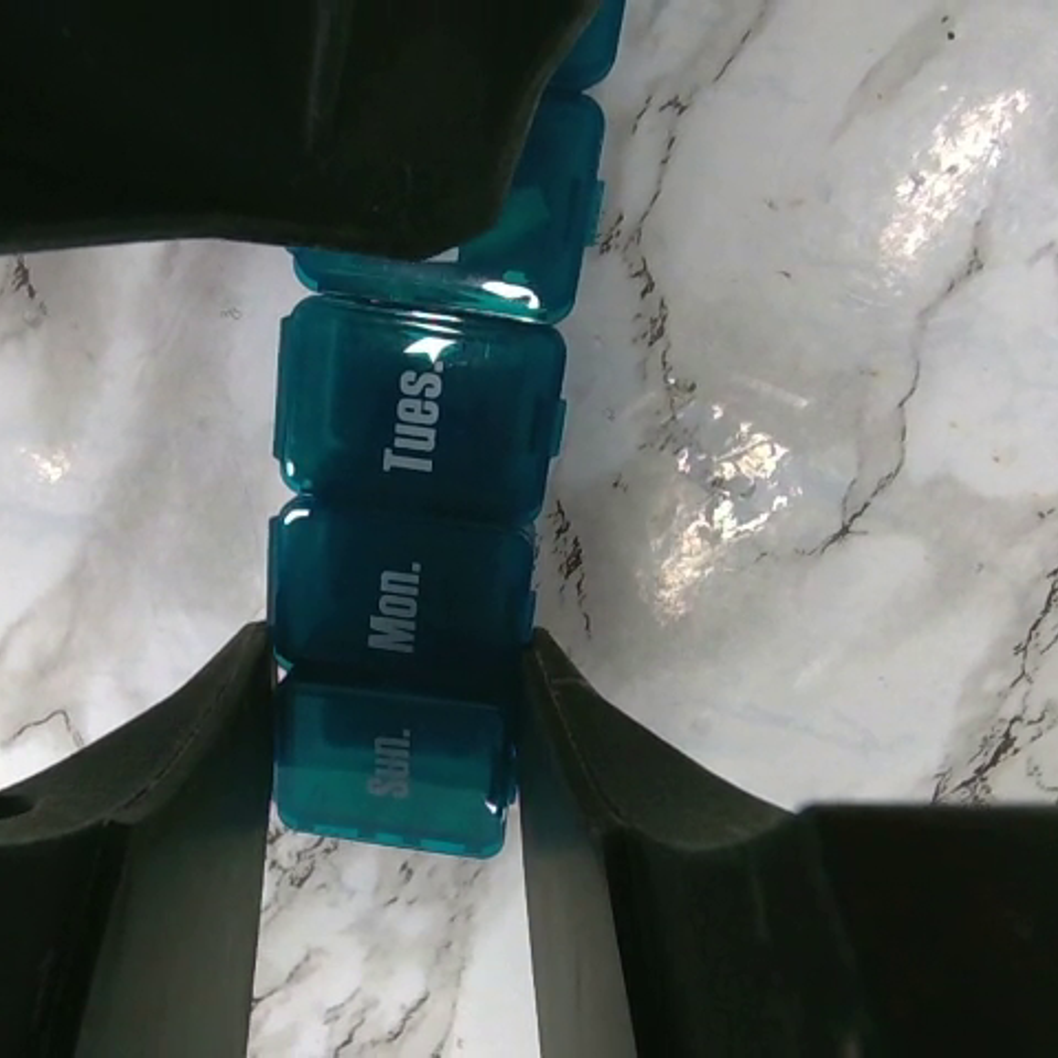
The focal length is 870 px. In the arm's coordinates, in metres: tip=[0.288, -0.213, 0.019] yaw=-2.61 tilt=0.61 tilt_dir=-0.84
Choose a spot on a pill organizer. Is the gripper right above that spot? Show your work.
Pill organizer: at (419, 408)
Spot straight below the gripper: (401, 648)
Error right in the image: about 0.006 m
Error up in the image: about 0.044 m
Image right, in the arm's axes = (cos(yaw), sin(yaw)) = (cos(-2.61), sin(-2.61)) = (-0.862, -0.507)
Image up, in the arm's axes = (-sin(yaw), cos(yaw)) = (0.507, -0.862)
Move = error right * image right + error up * image up = 0.006 * (-0.862, -0.507) + 0.044 * (0.507, -0.862) = (0.017, -0.041) m
Goal = tip + move = (0.288, -0.213) + (0.017, -0.041) = (0.305, -0.254) m
Length of the move = sqrt(0.017^2 + (-0.041)^2) = 0.044 m
Lined up (within 0.02 m)? 0.044 >= 0.02, so no
